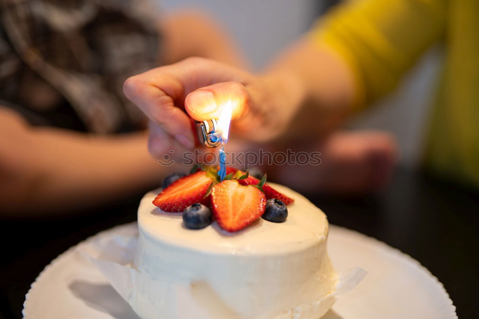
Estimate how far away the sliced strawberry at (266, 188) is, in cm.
33.5
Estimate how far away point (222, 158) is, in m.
0.326
